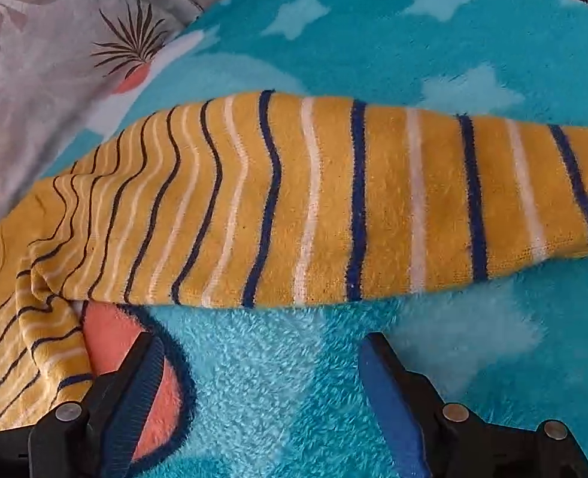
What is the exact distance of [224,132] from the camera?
0.19 m

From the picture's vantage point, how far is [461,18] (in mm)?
180

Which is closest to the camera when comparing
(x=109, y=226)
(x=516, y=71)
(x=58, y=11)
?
(x=516, y=71)

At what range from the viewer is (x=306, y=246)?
0.487ft

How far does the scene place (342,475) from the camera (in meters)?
0.10

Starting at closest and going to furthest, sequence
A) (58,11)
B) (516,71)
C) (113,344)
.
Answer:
1. (516,71)
2. (113,344)
3. (58,11)

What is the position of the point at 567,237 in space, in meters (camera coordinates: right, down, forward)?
(0.095, -0.001, 0.101)

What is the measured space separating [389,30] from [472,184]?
0.14 metres

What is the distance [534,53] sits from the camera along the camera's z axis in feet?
0.47

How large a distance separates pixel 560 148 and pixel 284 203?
12.1cm

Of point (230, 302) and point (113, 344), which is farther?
point (113, 344)

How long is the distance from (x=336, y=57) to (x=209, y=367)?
19.2 centimetres

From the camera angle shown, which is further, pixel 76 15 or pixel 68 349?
pixel 76 15

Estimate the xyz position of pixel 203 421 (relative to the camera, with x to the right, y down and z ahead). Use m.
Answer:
(-0.037, 0.078, 0.140)

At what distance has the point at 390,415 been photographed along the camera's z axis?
0.272ft

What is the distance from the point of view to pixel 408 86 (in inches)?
6.86

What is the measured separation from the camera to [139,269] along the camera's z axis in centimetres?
18.9

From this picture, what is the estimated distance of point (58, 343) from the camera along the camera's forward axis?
0.19 m

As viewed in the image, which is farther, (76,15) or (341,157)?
(76,15)

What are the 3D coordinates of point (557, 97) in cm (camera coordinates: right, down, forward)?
(12.4, -6.5, 12.9)

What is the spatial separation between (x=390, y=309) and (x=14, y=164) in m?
0.44

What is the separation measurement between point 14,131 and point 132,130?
0.20 m

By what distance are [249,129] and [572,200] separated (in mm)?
149
